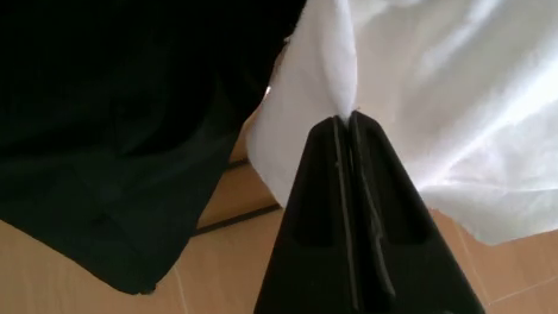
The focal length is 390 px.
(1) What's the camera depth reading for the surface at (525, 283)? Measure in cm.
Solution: About 104.9 cm.
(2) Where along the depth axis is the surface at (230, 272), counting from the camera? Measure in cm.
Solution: About 113.3 cm.
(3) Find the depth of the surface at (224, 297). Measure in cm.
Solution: About 111.4 cm.
